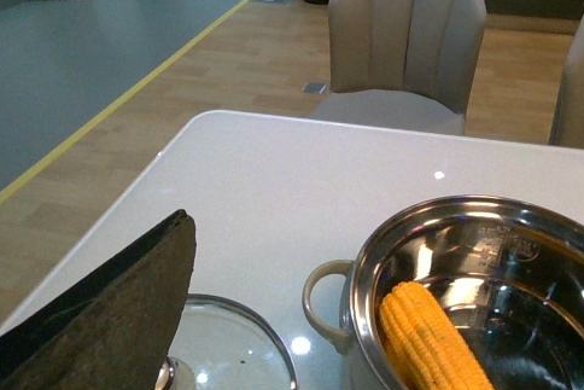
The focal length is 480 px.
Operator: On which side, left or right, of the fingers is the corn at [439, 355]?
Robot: right
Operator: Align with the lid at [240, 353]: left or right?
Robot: left
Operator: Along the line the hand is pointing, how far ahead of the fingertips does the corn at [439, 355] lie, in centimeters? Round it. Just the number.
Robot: 14
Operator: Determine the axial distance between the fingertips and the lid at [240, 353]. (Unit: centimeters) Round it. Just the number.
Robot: 21
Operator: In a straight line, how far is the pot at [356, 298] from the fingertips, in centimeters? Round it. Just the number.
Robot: 28
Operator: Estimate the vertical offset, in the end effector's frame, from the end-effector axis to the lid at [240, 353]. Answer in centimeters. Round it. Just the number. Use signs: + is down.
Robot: 34
